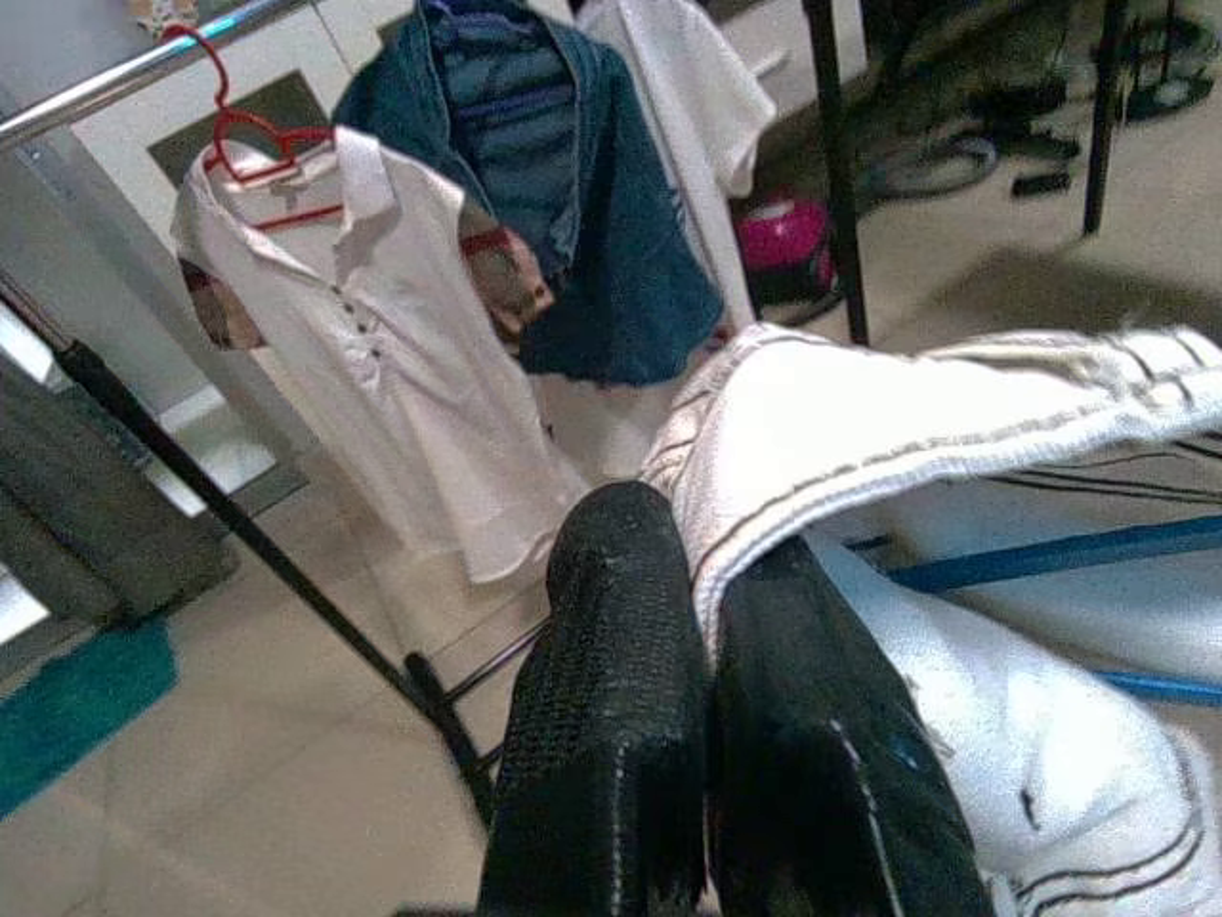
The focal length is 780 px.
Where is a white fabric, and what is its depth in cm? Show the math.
Location: (707, 106)
Endpoints: (666, 164), (774, 109)
Size in pixels = √((774 − 666)² + (164 − 109)²) = 121 px
Actual size ≈ 12.2 cm
Distance = focal length × actual size ÷ size in pixels = 780 × 12.2 ÷ 121 = 78.6 cm
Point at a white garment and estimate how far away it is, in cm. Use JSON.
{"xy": [367, 306], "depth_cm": 75.1}
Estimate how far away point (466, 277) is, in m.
0.694
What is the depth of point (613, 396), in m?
1.034
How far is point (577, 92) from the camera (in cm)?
68.3
